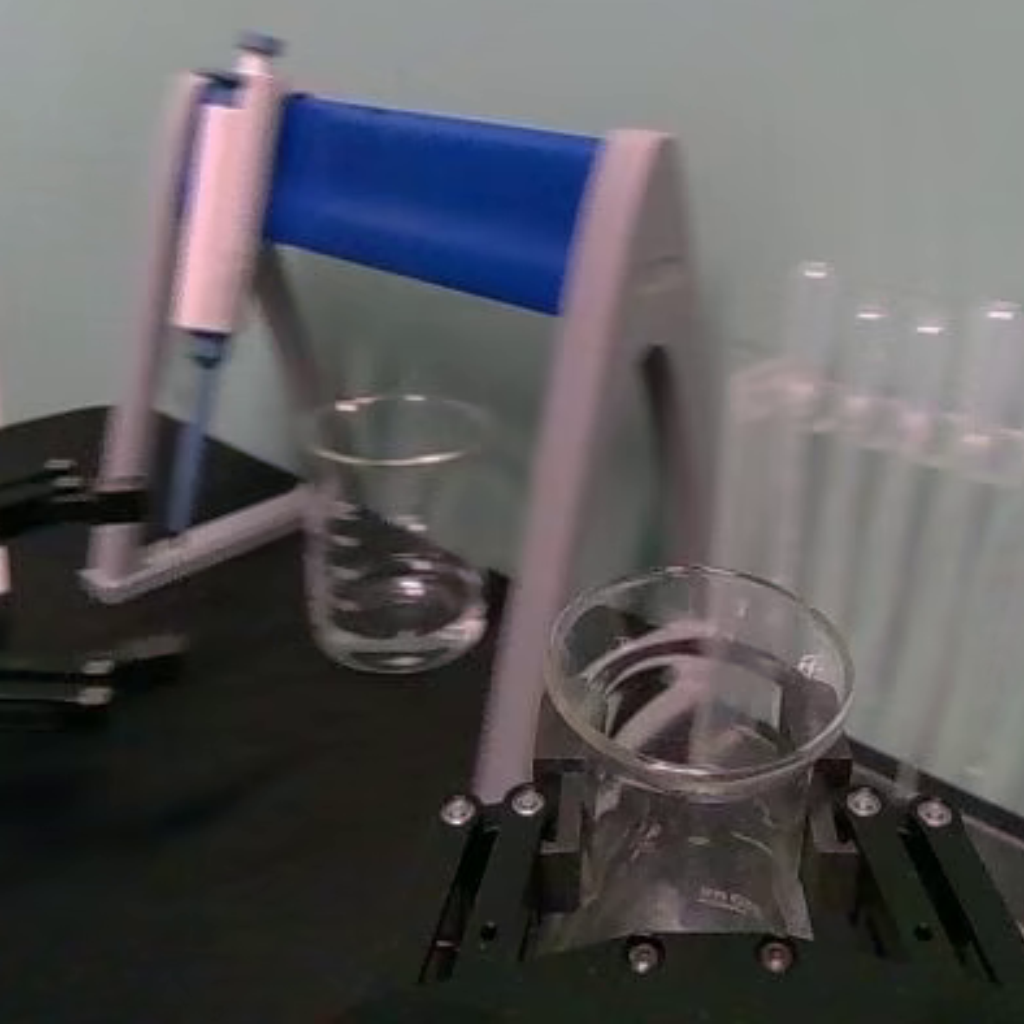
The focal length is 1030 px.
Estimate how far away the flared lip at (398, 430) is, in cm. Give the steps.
Actual size ≈ 9.0 cm
Opposite edges: (305, 430), (489, 430)
Size in pixels = 489 − 305 = 184 px
Depth = focal length × actual size / size in pixels = 1030 × 9.0 / 184 = 50.4 cm
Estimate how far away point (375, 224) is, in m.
0.440
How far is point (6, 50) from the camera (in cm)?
81.2
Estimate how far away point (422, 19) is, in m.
0.535
